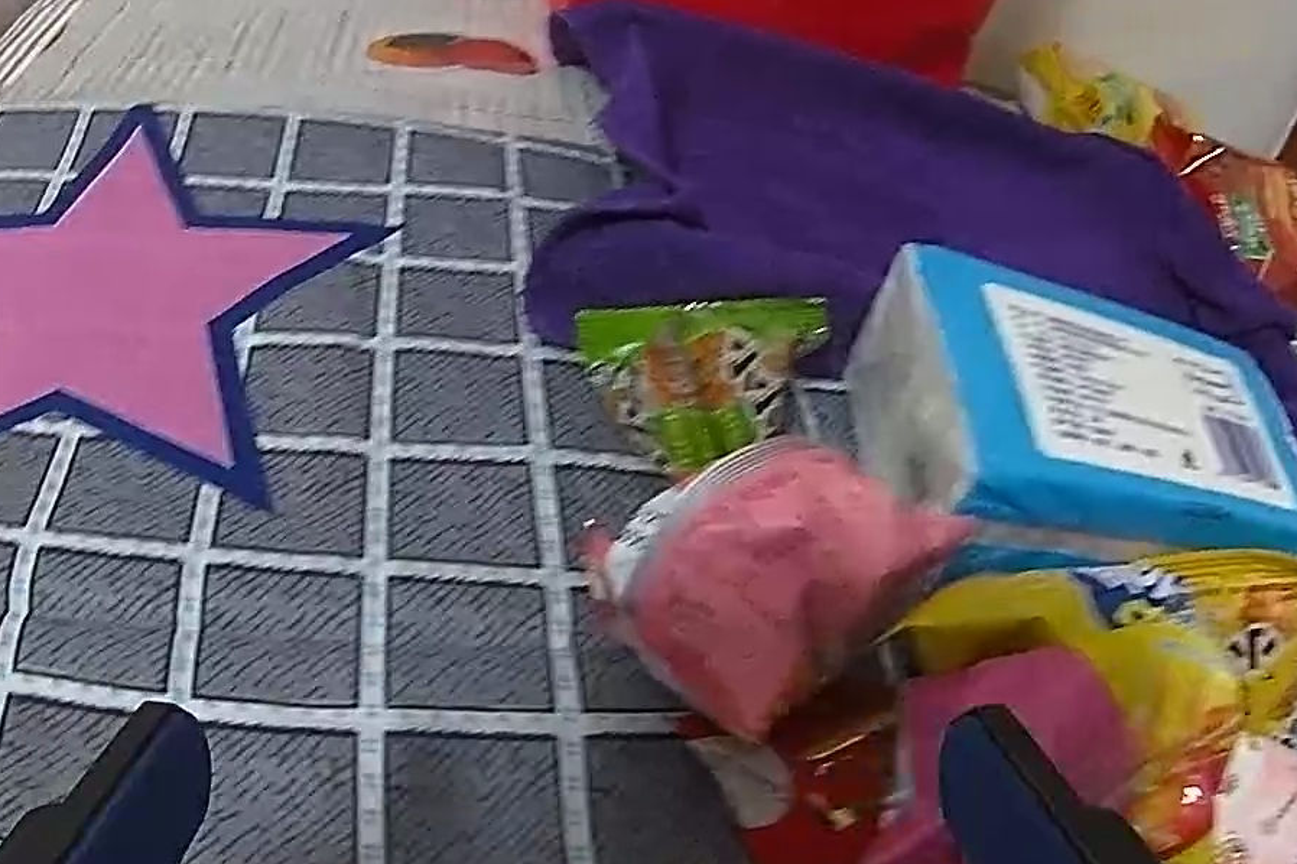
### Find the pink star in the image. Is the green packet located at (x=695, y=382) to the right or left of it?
right

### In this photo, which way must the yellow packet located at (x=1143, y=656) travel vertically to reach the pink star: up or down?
up

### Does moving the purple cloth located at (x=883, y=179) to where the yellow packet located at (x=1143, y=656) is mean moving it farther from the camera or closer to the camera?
closer

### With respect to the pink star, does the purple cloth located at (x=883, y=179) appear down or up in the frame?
up

